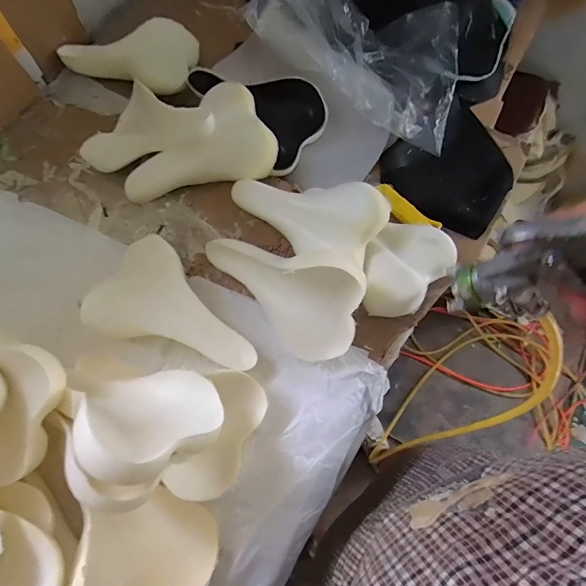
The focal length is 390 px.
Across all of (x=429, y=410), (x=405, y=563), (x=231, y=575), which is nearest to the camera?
(x=405, y=563)

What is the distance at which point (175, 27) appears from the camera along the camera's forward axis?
726 millimetres

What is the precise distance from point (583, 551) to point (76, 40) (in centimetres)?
100.6

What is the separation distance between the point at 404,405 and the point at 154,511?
95.1 cm

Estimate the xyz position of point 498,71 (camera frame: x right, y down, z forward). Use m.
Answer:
(0.400, -0.430, 0.756)

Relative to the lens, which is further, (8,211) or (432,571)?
(8,211)

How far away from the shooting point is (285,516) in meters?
0.522

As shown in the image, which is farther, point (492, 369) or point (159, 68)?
point (492, 369)

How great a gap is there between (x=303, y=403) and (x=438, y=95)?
58.8cm

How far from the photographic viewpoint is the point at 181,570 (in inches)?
17.90

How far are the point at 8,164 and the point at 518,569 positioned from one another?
873 mm

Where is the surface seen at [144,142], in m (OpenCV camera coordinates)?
(-0.234, -0.237, 0.614)

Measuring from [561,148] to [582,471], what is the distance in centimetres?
125.2

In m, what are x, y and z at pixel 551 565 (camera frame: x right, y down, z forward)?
(0.130, 0.137, 0.196)

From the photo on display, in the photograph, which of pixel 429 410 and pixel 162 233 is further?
pixel 429 410

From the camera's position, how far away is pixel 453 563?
0.220 m

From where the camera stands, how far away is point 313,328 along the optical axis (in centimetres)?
54.2

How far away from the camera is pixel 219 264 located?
24.03 inches

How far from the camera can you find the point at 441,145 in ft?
2.131

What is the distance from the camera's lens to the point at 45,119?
0.711 meters

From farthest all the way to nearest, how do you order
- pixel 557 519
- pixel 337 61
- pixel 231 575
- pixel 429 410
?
pixel 429 410 → pixel 337 61 → pixel 231 575 → pixel 557 519

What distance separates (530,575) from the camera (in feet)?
0.642

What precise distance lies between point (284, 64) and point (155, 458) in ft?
2.114
